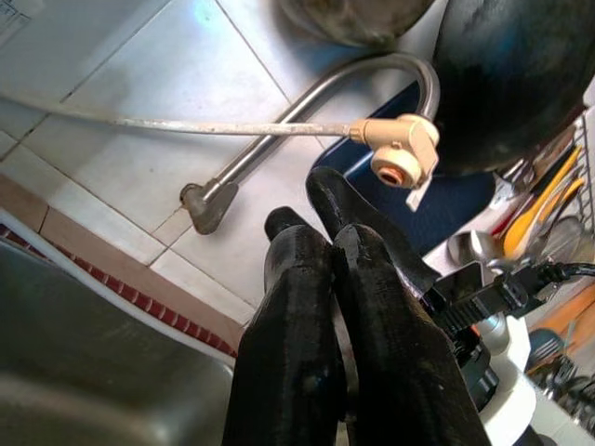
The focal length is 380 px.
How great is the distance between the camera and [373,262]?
0.076 meters

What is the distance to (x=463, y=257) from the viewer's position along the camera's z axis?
2.300 feet

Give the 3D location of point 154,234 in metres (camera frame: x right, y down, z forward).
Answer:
(-0.183, 0.016, 0.469)

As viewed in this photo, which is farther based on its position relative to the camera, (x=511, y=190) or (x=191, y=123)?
(x=511, y=190)

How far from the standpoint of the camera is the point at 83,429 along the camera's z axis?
42.0cm

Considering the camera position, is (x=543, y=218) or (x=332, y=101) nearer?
(x=332, y=101)

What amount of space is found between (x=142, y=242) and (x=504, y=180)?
1.840ft

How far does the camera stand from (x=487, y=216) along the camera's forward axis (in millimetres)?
712

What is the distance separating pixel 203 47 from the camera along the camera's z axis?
394 mm

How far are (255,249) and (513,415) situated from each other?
444 mm

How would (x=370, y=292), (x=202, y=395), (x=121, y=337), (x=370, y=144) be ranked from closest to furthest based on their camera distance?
(x=370, y=292), (x=370, y=144), (x=121, y=337), (x=202, y=395)

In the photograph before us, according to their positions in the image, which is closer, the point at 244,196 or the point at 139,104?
the point at 139,104

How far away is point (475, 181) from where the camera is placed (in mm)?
574

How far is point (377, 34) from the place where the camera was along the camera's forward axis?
1.165ft

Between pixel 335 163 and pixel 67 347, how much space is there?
37.6 cm

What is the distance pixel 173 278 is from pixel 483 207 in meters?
0.498

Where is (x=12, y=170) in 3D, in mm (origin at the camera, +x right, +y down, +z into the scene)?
(-288, -51, 372)

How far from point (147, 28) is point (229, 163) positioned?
165mm

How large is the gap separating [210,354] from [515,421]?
39.6 cm

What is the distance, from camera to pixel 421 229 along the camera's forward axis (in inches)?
23.48

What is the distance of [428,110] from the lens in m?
0.336

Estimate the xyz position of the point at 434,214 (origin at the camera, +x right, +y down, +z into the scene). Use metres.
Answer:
(0.212, -0.012, 0.586)

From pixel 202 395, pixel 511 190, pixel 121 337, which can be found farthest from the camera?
pixel 511 190
